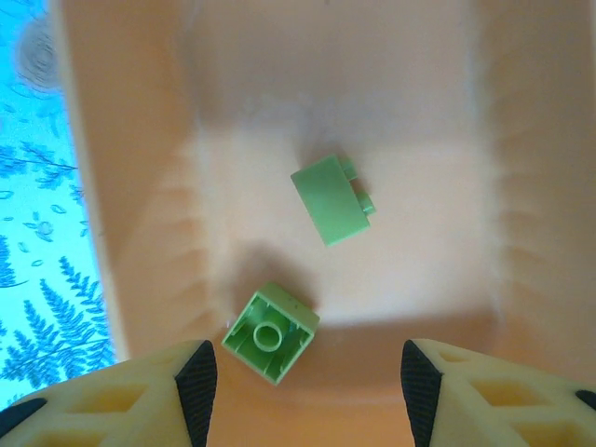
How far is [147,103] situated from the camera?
147mm

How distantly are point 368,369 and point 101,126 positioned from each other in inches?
6.13

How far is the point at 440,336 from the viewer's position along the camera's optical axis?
0.169 meters

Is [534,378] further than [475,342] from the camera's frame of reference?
No

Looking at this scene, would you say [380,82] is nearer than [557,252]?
No

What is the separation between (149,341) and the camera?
132mm

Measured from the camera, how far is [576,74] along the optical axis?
0.110m

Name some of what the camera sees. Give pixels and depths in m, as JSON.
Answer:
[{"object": "orange tray", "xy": [141, 186], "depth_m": 0.139}]

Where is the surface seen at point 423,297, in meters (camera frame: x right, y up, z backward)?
(0.057, -0.034, -0.168)

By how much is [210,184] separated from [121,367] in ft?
0.372

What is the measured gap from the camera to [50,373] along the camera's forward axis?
21.4 cm

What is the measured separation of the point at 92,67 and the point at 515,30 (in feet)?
0.504

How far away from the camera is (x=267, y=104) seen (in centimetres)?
17.0

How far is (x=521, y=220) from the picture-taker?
150 millimetres

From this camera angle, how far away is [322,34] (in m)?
0.162

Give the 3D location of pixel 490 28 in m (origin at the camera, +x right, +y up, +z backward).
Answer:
(0.076, 0.079, -0.145)

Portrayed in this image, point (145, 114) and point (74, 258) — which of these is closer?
point (145, 114)

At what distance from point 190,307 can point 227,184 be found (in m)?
0.060
